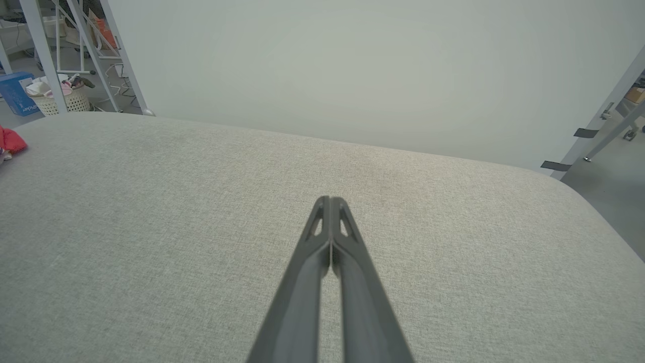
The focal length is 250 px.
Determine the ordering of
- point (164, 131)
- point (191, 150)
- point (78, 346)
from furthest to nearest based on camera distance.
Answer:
point (164, 131), point (191, 150), point (78, 346)

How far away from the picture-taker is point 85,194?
0.295 metres

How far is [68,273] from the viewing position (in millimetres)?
220

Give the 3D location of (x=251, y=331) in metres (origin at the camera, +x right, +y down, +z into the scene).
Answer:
(-0.055, 0.120, 0.194)

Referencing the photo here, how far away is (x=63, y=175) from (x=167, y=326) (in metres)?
0.290

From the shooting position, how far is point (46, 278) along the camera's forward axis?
0.706 ft

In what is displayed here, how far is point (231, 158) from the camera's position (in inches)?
14.57

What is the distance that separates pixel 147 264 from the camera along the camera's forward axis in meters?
0.230

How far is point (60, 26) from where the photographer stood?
5.734 feet

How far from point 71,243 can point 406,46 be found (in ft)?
2.013

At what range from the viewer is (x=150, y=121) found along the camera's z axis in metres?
0.479

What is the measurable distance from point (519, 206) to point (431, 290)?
21.3cm

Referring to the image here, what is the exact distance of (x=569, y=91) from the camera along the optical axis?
0.484m

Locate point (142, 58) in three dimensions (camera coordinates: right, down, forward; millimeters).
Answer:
(-497, -340, 672)

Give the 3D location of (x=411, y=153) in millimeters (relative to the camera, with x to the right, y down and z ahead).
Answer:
(165, -49, 451)

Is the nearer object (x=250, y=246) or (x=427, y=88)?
(x=250, y=246)

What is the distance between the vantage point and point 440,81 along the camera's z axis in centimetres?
53.5

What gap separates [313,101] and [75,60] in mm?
2547

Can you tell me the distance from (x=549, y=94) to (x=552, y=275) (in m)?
0.439

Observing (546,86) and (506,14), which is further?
(546,86)

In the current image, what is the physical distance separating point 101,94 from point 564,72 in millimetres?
2097

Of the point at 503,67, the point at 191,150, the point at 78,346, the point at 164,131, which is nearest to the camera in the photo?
the point at 78,346
